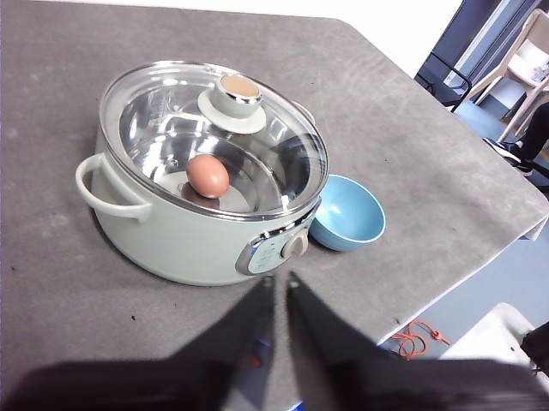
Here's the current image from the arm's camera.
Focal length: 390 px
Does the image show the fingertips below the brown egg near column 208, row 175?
Yes.

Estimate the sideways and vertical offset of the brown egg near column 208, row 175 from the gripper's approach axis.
The in-plane displacement from the gripper axis to the brown egg near column 208, row 175 amounts to 80 mm left and 47 mm down.

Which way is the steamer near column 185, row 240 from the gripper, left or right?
To grasp the steamer near column 185, row 240, the jaws have to slide left.

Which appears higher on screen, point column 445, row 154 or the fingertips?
Point column 445, row 154 is higher in the picture.

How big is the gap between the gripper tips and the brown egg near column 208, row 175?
The distance from the fingertips to the brown egg near column 208, row 175 is 314 mm.

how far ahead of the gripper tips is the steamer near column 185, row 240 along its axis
The forward distance from the fingertips along the tool axis to the steamer near column 185, row 240 is 197 mm.

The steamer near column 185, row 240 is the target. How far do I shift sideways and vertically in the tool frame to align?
Aligning the claw with the steamer near column 185, row 240 in the gripper frame takes 84 mm left and 77 mm down.

